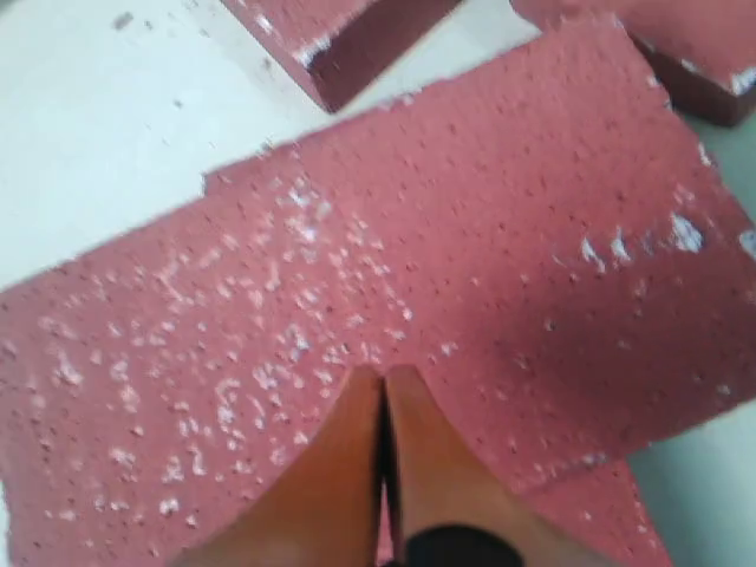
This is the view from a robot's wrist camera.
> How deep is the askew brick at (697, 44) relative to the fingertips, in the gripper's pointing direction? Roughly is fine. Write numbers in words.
Fourteen centimetres
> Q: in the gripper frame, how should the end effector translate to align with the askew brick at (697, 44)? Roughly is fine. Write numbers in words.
Right twelve centimetres; up seven centimetres
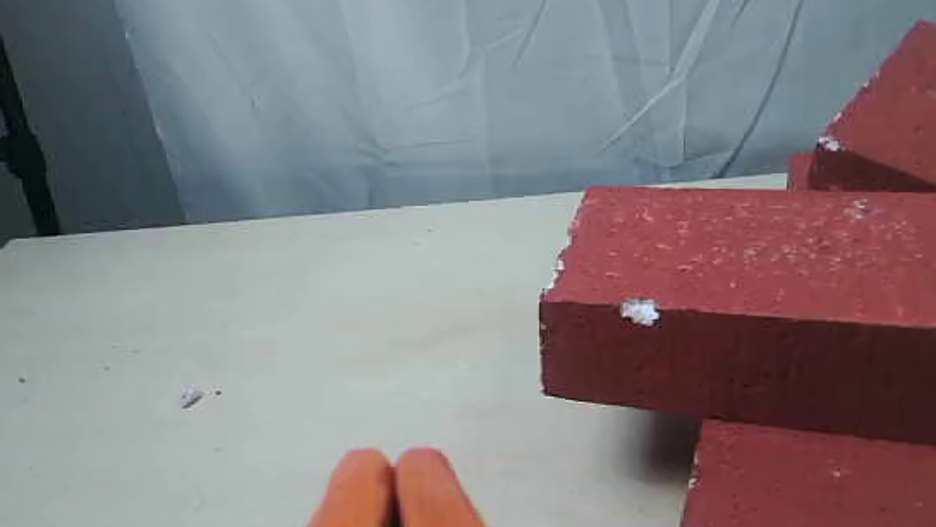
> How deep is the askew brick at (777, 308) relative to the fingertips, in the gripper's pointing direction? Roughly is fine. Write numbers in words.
Eighteen centimetres
